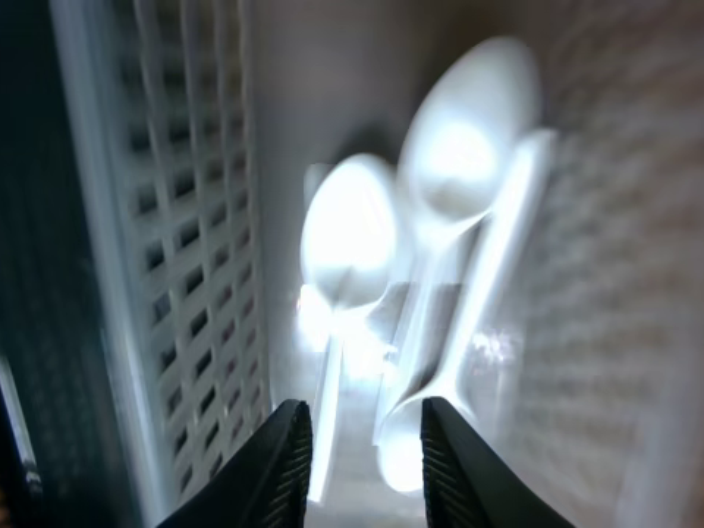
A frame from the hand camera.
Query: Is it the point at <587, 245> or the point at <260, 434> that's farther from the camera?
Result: point at <587, 245>
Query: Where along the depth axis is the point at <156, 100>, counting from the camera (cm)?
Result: 11.0
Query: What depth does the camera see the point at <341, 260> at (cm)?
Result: 15.8
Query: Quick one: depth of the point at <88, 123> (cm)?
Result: 9.2
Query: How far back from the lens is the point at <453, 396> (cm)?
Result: 20.3
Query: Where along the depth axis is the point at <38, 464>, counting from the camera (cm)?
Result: 23.2
